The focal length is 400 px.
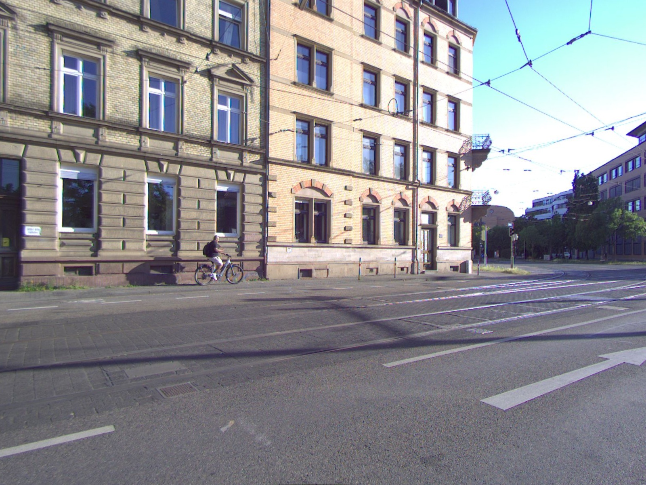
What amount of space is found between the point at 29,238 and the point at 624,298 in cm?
1713

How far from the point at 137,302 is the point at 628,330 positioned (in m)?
9.50

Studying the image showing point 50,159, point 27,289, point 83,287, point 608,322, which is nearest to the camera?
point 608,322

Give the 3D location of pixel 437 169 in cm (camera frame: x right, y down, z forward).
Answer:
(697, -421, 2423)

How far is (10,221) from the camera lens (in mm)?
12046

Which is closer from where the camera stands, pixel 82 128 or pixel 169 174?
pixel 82 128

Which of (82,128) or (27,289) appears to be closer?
(27,289)

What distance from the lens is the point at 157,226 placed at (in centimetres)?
1441

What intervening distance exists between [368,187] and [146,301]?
1401 cm

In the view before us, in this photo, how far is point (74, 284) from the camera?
11.8 m

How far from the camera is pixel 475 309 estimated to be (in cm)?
868

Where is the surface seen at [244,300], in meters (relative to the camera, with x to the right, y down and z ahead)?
(-1.91, 1.36, 9.65)

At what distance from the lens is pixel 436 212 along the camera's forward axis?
79.4 ft

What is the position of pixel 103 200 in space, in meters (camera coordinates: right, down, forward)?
(-7.38, -1.36, 13.26)

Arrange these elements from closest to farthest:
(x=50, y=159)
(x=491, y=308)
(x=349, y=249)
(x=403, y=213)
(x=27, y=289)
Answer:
(x=491, y=308) < (x=27, y=289) < (x=50, y=159) < (x=349, y=249) < (x=403, y=213)

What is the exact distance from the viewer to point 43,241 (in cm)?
1233

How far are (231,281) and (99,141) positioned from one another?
6332mm

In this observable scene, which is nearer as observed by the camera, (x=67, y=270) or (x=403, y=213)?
(x=67, y=270)

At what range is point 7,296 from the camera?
9734 millimetres

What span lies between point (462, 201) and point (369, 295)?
16.9m

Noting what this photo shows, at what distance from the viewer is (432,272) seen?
2145cm

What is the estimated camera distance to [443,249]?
2460 centimetres

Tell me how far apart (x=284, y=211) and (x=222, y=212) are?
5.79 meters
